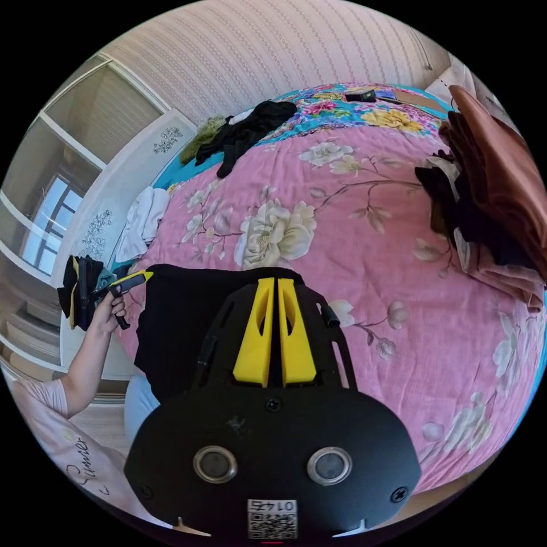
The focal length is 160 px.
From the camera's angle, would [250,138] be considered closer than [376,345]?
No

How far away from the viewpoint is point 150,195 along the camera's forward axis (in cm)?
52.7

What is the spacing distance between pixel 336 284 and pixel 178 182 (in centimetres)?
100.9

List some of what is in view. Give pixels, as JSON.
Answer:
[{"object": "black sweater", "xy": [176, 324]}]

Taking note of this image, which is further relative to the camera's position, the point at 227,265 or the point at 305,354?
the point at 227,265

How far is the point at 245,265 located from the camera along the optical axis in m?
0.309

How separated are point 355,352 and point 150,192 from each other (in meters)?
0.890

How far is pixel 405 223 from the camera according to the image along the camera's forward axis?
7.69 inches

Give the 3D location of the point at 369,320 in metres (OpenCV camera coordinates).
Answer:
(0.122, 0.053, 0.180)

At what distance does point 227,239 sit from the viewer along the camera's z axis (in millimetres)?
360

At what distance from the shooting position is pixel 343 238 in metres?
0.234

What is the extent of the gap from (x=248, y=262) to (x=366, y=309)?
223mm

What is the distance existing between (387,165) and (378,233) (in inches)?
7.15

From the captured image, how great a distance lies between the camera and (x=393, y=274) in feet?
0.610

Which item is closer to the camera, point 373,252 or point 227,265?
point 373,252

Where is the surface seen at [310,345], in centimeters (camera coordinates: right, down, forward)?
(1.7, 3.1, 6.9)

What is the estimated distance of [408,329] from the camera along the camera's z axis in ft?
0.504

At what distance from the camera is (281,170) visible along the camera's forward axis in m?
0.346
